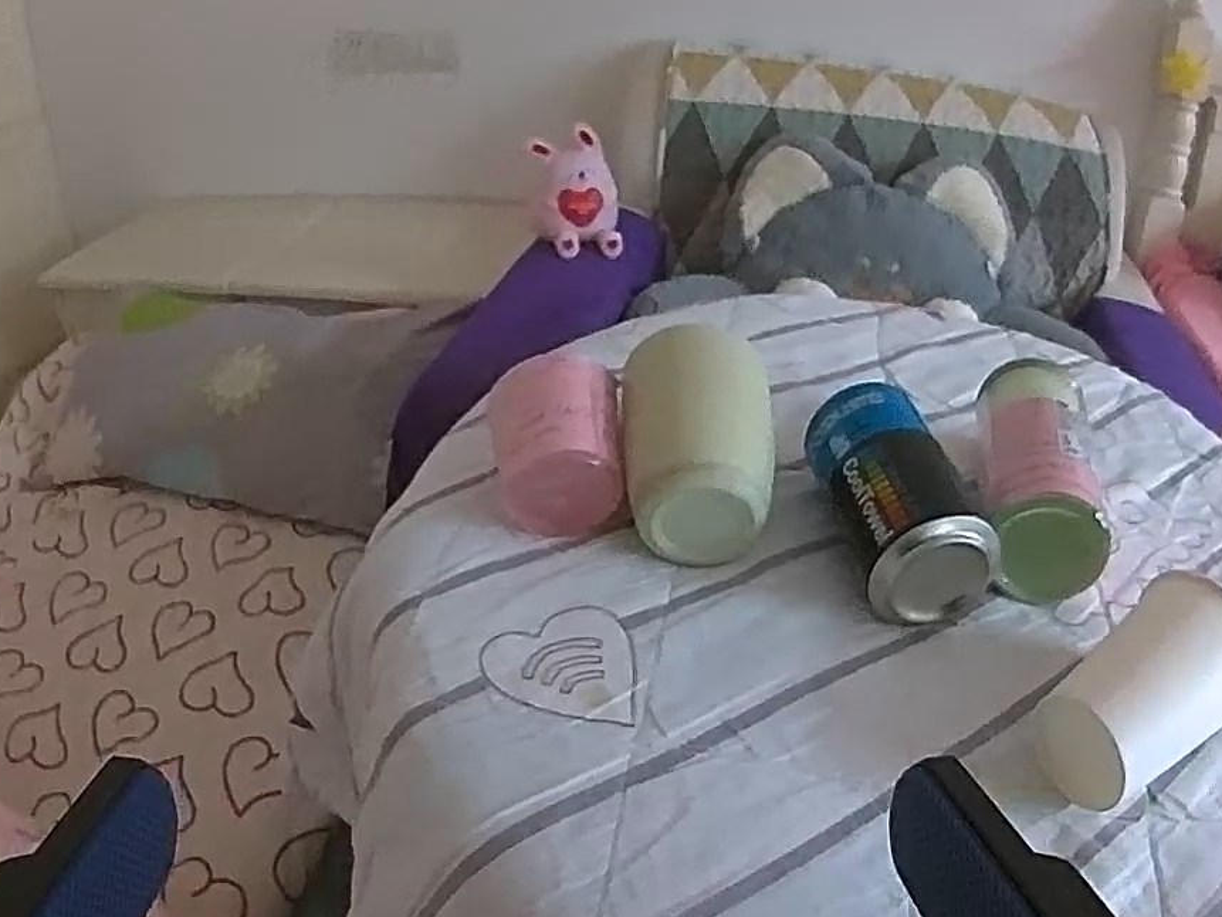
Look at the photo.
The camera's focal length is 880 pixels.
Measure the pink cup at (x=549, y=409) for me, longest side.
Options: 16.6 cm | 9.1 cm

9.1 cm

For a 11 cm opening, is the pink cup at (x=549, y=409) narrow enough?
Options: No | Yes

Yes

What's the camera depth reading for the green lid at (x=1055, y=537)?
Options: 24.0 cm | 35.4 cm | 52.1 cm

35.4 cm

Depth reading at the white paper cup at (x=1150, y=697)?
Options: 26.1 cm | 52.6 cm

26.1 cm

